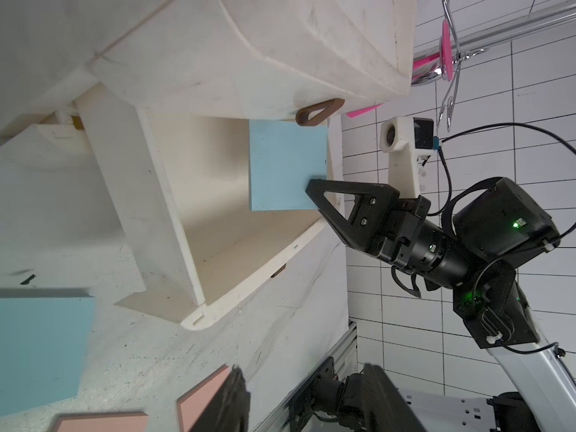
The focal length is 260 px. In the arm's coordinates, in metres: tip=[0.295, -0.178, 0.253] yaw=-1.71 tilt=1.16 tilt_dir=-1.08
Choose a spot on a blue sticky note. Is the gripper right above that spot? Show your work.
Blue sticky note: at (9, 360)
Where the gripper would land: (43, 315)
Gap right in the picture ≈ -0.016 m
Gap up in the picture ≈ -0.027 m
Picture right, in the arm's axes = (cos(yaw), sin(yaw)) = (cos(-1.71), sin(-1.71)) = (-0.139, -0.990)
Picture up, in the arm's axes = (-sin(yaw), cos(yaw)) = (0.990, -0.139)
Move = gap right * picture right + gap up * picture up = -0.016 * (-0.139, -0.990) + (-0.027) * (0.990, -0.139) = (-0.025, 0.020) m
New position = tip + move = (0.295, -0.178) + (-0.025, 0.020) = (0.270, -0.158) m
Length of the move = sqrt((-0.025)^2 + 0.020^2) = 0.032 m
Lined up (within 0.02 m)? 0.032 >= 0.02, so no
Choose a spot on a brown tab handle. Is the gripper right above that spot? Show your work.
Brown tab handle: at (334, 104)
Where the gripper would land: (43, 315)
Gap right in the picture ≈ 0.083 m
Gap up in the picture ≈ 0.147 m
Picture right, in the arm's axes = (cos(yaw), sin(yaw)) = (cos(-1.71), sin(-1.71)) = (-0.139, -0.990)
Picture up, in the arm's axes = (-sin(yaw), cos(yaw)) = (0.990, -0.139)
Move = gap right * picture right + gap up * picture up = 0.083 * (-0.139, -0.990) + 0.147 * (0.990, -0.139) = (0.134, -0.103) m
New position = tip + move = (0.295, -0.178) + (0.134, -0.103) = (0.429, -0.281) m
Length of the move = sqrt(0.134^2 + (-0.103)^2) = 0.169 m
Lined up (within 0.02 m)? 0.169 >= 0.02, so no
